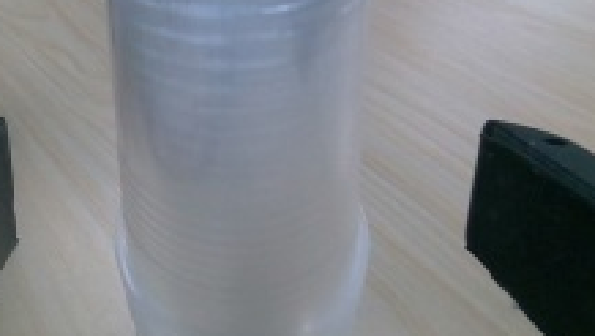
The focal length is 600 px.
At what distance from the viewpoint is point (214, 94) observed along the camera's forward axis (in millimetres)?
118

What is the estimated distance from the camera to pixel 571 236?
8.8cm

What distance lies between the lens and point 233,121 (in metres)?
0.122

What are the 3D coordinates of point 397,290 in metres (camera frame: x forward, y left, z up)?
(0.274, -0.041, -0.052)

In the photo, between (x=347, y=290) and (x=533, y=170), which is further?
(x=347, y=290)

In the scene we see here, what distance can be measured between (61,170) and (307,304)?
20.0 centimetres

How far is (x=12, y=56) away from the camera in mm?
377

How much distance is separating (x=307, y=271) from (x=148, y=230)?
41mm

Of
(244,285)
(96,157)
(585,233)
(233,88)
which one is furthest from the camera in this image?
(96,157)

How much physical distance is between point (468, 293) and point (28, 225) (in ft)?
0.678

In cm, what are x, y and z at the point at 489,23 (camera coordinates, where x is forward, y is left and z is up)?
(41.4, -12.5, 9.7)

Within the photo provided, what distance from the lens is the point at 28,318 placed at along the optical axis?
0.251 metres

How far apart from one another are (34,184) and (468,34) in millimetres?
287

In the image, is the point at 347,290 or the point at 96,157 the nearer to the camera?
the point at 347,290

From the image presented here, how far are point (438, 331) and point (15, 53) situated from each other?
0.312 m

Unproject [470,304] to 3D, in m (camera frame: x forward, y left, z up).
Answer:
(0.272, -0.070, -0.056)

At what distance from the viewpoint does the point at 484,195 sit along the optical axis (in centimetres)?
10.4

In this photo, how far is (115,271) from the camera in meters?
0.270

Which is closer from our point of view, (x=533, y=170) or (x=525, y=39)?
(x=533, y=170)

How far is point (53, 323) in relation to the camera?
0.820 ft

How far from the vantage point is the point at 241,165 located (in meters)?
0.128

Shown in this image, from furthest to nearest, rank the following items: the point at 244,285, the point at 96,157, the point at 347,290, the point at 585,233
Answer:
the point at 96,157 → the point at 347,290 → the point at 244,285 → the point at 585,233

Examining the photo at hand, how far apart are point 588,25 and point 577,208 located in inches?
14.69
